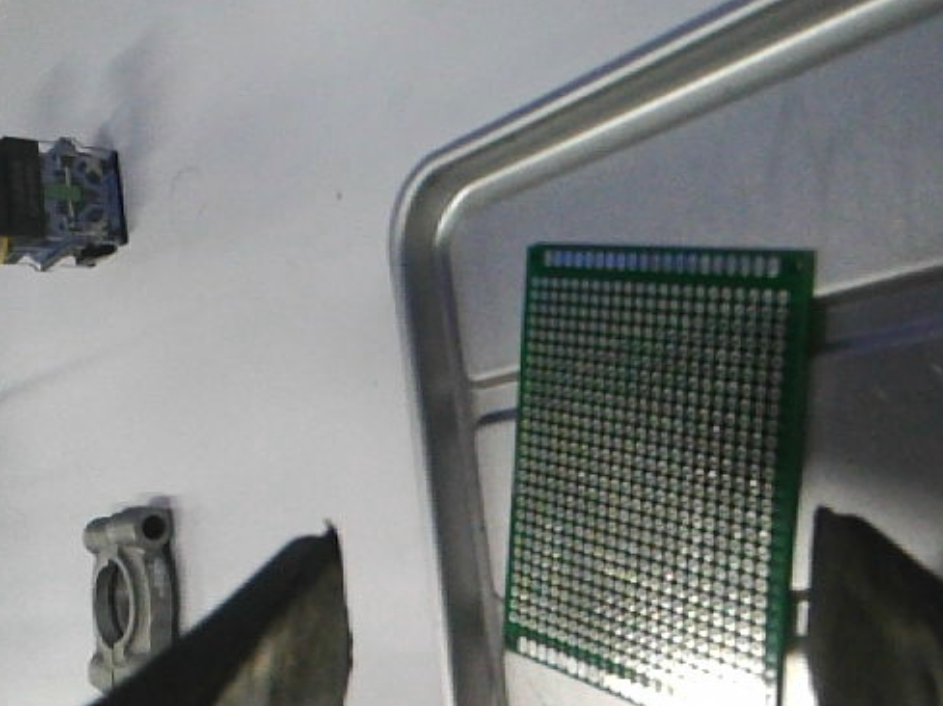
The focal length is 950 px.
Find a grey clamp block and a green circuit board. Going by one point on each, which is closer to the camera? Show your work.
Grey clamp block: pixel (132, 570), depth: about 28.0 cm
Green circuit board: pixel (664, 357), depth: about 16.2 cm
Depths: 16.2 < 28.0
Closer: green circuit board
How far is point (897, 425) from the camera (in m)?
0.136
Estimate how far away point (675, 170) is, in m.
0.162
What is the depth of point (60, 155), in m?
0.297
